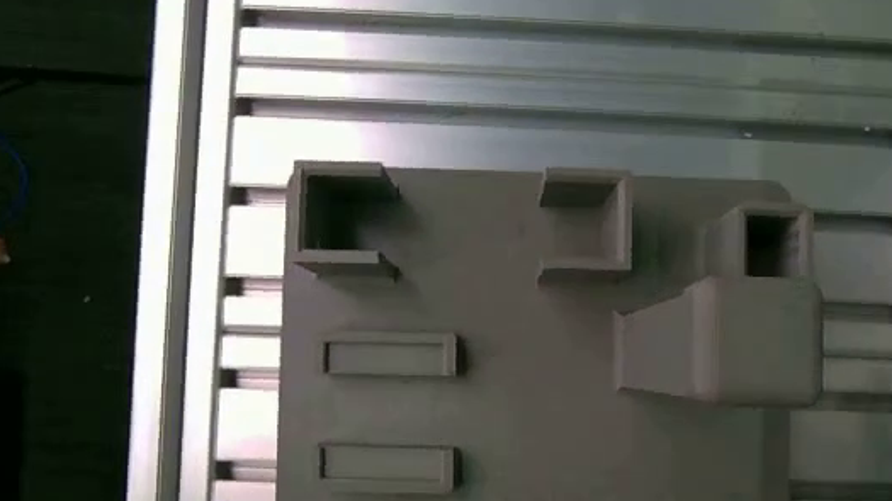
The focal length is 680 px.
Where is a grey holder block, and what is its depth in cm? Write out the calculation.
Pixel: (736, 342)
Endpoints: (718, 279), (718, 403)
Size in the image = 403 - 279 = 124 px
Real size ≈ 2.8 cm
Distance = focal length * real size / size in the image = 680 * 2.8 / 124 = 15.4 cm
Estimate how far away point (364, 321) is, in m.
0.28
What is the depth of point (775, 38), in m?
0.30
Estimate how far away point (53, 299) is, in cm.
107.7
